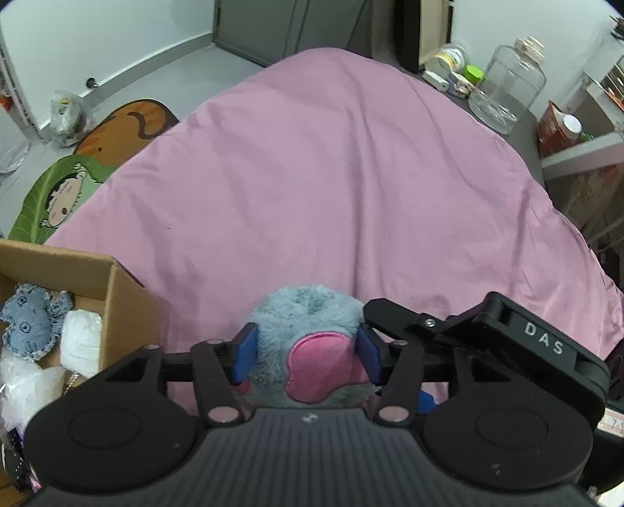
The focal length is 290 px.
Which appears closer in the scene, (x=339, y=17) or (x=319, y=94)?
(x=319, y=94)

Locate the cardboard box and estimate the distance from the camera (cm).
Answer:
[116, 296], 11.2 cm

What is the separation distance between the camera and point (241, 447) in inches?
1.92

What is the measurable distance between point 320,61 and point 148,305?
1.213 ft

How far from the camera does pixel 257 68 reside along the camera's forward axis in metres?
1.035

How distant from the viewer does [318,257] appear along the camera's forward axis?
0.744ft

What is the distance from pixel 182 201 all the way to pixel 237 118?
0.110 metres

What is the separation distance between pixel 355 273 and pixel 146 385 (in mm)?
180

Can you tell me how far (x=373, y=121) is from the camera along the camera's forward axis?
29.3cm

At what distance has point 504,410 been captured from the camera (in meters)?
0.052

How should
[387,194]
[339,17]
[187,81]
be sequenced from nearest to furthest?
[387,194] → [339,17] → [187,81]

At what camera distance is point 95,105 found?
0.776 metres

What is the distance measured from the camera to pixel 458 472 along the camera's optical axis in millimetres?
39

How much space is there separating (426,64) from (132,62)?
1085 mm

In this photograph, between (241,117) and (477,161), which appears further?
(477,161)

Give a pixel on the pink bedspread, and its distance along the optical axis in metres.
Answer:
(332, 175), 0.258 metres

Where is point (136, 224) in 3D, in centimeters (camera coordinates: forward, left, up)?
(20.5, 14.1, 3.0)

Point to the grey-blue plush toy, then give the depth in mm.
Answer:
(307, 332), 129 mm

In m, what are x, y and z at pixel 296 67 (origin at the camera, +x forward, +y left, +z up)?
(0.321, 0.017, 0.254)

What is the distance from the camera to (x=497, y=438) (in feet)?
0.144
